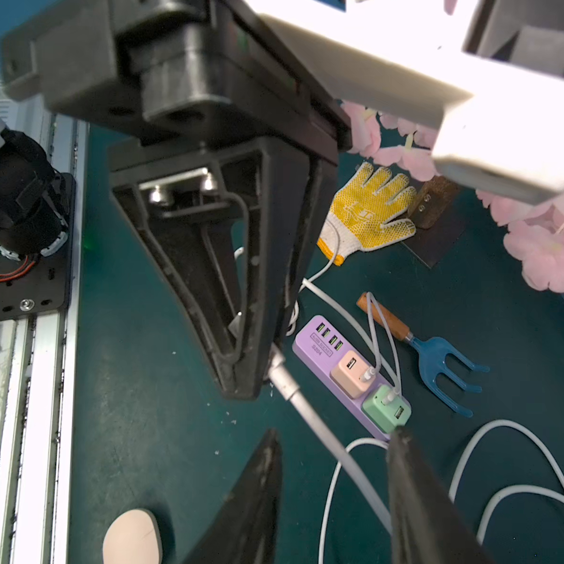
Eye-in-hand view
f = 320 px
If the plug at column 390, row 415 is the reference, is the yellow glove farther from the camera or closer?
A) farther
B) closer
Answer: A
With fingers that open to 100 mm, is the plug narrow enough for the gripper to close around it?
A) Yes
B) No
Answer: A
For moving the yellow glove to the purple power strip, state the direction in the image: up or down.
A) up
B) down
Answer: B
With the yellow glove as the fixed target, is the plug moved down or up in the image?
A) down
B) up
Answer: B
